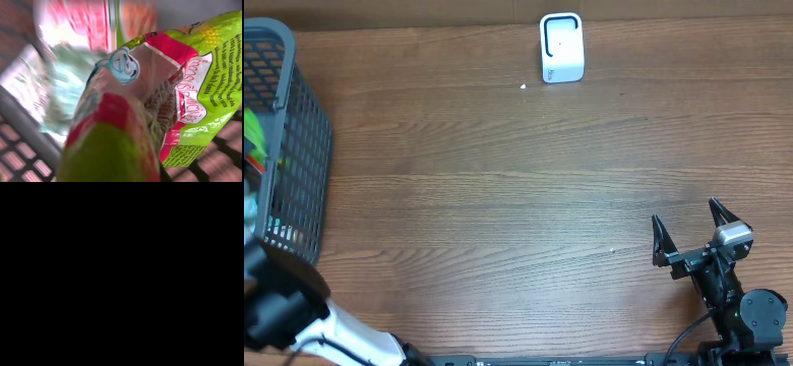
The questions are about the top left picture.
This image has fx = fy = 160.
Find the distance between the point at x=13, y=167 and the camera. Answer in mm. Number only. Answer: 216
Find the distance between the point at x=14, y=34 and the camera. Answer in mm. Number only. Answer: 187
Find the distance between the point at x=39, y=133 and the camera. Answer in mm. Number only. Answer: 267
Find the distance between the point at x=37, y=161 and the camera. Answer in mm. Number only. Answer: 248
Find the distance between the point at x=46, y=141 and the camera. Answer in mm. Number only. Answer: 269
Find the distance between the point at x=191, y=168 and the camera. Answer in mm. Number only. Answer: 168
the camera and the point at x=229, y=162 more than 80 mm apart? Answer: yes
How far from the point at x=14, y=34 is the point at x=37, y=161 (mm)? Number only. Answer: 179
